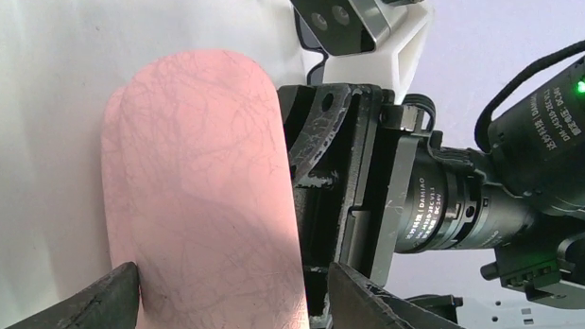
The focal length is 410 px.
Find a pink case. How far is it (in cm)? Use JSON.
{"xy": [201, 222], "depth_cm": 13.7}
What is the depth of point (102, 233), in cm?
18.0
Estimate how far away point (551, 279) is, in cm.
21.7
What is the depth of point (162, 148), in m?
0.14
